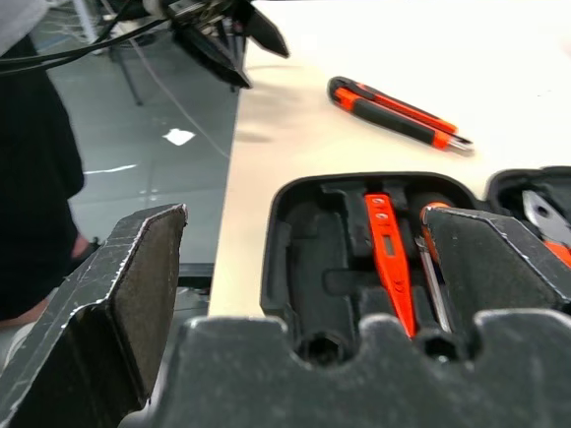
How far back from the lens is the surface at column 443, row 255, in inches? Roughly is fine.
The surface at column 443, row 255 is at a depth of 4 in.
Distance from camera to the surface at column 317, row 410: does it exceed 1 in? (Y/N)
Y
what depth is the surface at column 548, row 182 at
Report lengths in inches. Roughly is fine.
The z-distance from the camera to the surface at column 548, row 182 is 11 in.
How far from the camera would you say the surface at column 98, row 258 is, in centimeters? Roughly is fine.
In this image, the depth of the surface at column 98, row 258 is roughly 7 cm.
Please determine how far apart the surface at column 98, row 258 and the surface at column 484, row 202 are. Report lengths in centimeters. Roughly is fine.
The surface at column 484, row 202 lies at a distance from the surface at column 98, row 258 of about 27 cm.
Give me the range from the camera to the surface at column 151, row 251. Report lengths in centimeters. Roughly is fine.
The range from the camera to the surface at column 151, row 251 is 7 cm.
